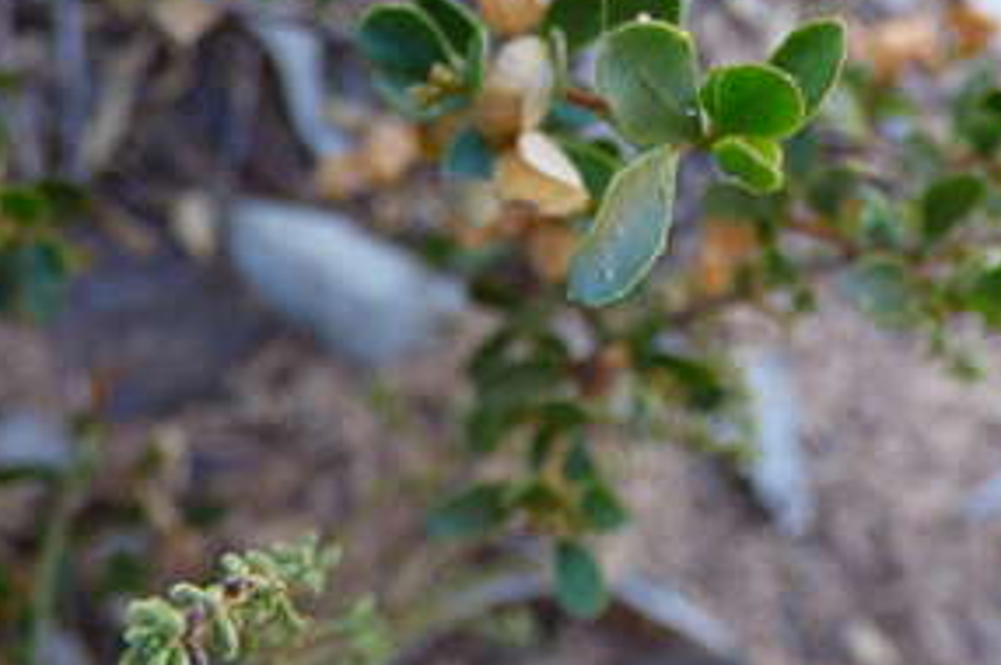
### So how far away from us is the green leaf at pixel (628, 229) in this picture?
18.8 centimetres

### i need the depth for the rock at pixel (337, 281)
33.7 centimetres

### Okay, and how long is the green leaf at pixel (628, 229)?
1.5 centimetres

